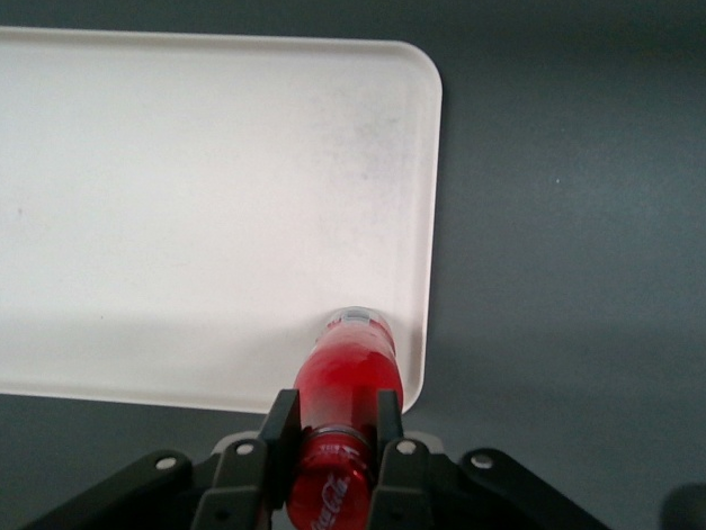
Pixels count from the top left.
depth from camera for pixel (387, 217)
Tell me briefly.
12.3 in or so.

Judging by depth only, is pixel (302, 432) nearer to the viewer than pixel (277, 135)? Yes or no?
Yes.

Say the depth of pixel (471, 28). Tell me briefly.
About 11.9 in from the camera.

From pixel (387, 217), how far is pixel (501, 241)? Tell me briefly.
roughly 3.3 in

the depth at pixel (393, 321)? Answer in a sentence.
The camera is 12.4 in from pixel (393, 321).

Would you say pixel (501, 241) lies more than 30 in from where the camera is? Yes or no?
No.

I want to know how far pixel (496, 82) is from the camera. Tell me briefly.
12.0 in.

